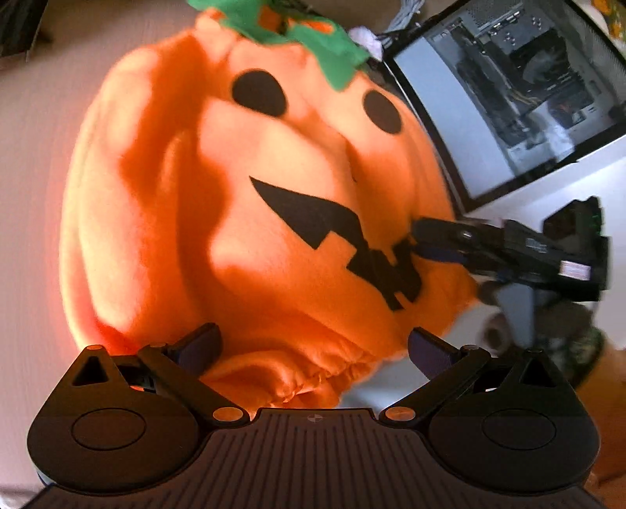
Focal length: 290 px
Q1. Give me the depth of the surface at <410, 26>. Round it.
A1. 16 inches

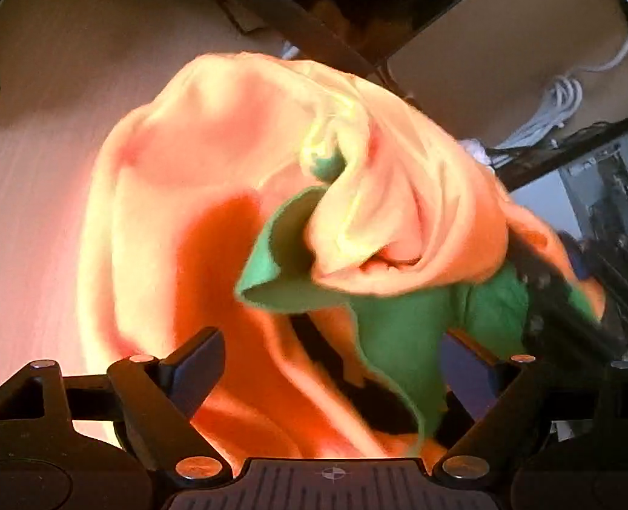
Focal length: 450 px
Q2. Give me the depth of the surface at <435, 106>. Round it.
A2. 20 inches

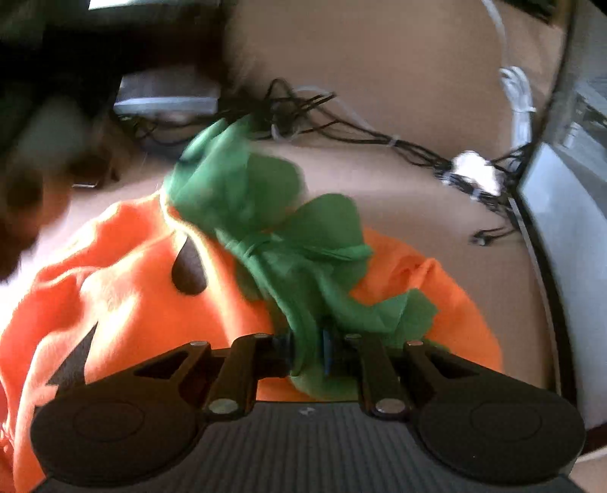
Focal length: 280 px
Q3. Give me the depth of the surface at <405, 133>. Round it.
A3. 15 inches

